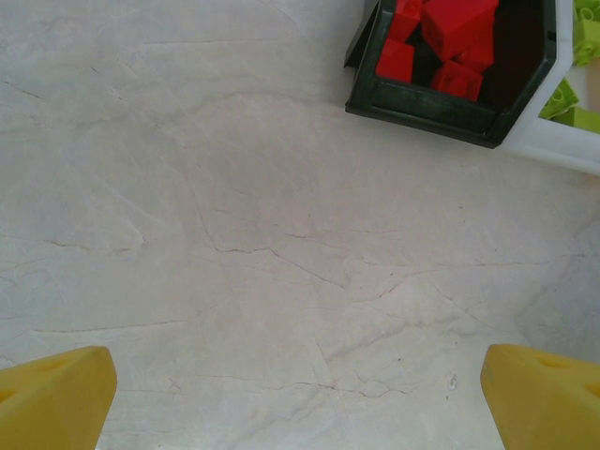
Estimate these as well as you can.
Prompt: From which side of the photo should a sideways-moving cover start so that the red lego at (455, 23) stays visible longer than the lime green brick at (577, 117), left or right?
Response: right

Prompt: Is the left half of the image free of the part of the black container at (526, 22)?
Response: yes

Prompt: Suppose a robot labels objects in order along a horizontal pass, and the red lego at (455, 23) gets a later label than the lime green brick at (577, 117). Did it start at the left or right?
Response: right

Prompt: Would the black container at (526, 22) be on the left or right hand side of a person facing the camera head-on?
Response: left

